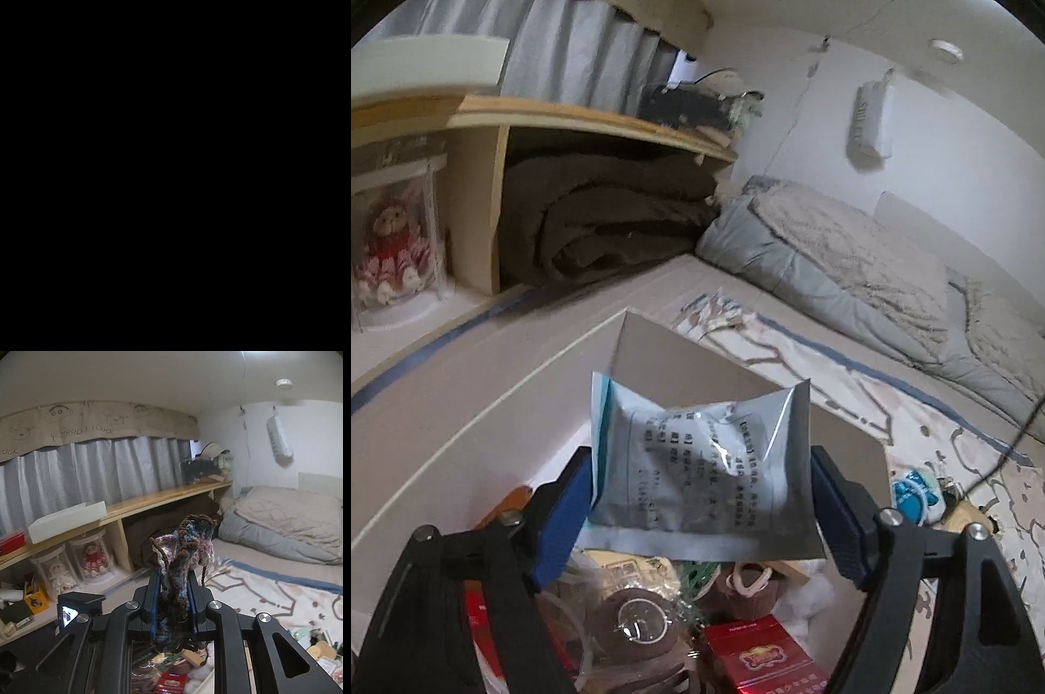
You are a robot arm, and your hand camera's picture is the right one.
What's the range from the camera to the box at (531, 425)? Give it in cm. roughly 20.2 cm
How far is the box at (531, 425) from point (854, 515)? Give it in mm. roughly 204 mm
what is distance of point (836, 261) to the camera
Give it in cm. roughly 78.5 cm
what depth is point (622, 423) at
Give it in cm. roughly 11.0 cm
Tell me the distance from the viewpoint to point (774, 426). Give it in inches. roughly 4.4 in
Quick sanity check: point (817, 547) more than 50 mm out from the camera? yep
